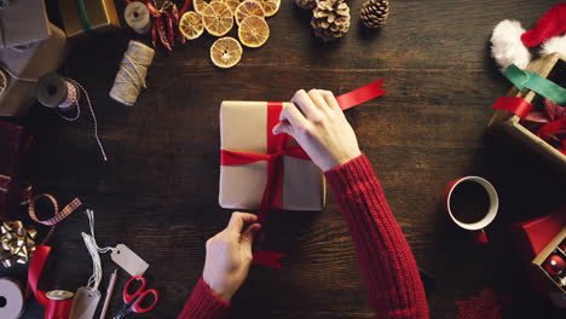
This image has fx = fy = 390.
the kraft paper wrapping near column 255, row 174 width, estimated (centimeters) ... 14.7
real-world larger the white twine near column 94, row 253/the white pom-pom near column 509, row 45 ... white twine
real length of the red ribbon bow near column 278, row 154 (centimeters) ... 33.6
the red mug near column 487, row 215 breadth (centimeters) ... 8.2
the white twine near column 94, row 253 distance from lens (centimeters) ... 65.6
